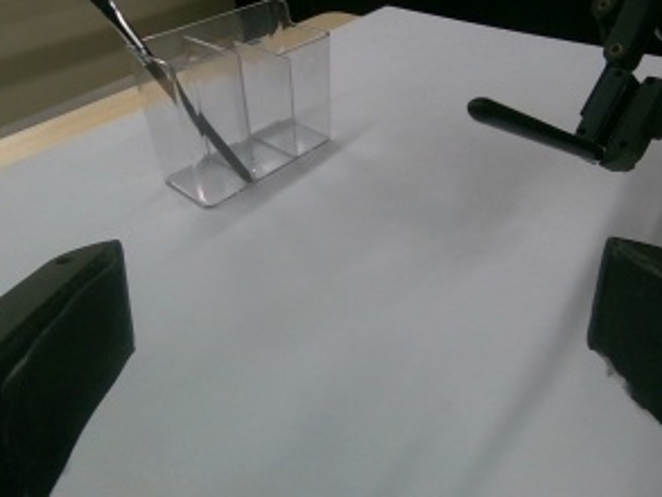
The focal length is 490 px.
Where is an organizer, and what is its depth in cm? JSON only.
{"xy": [233, 82], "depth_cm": 29.9}
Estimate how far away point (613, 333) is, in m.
0.09
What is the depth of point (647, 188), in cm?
32.9
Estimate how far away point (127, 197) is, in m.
0.35
